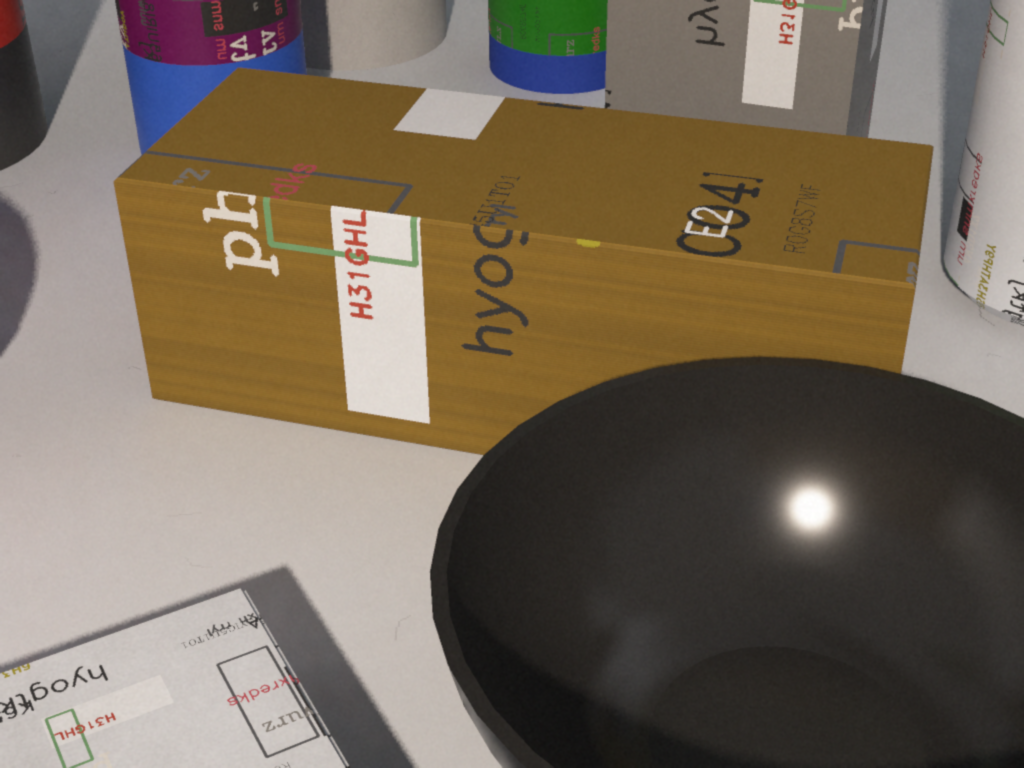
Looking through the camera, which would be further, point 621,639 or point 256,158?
point 256,158

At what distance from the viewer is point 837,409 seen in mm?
318

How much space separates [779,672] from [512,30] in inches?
12.20

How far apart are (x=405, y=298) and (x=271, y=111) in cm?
7.2

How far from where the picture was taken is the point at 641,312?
33.5 cm

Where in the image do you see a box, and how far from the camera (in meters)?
[497,252], 0.337 meters

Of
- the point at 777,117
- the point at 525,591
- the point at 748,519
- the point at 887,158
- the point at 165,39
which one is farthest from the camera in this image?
the point at 165,39

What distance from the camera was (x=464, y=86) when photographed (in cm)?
55.9

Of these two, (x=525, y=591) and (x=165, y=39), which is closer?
(x=525, y=591)

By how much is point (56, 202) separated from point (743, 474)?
26.8 cm

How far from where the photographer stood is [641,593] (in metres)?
0.315

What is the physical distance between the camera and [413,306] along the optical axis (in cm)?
35.2

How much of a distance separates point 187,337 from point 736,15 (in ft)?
0.584

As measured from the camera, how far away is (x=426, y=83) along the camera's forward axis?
56.1 cm

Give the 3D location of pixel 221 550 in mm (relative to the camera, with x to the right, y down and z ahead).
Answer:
(-67, 39, 344)

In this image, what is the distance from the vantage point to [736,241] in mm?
328

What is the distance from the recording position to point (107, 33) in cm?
60.5

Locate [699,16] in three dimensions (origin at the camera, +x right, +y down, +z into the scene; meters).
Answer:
(0.053, -0.105, 0.424)
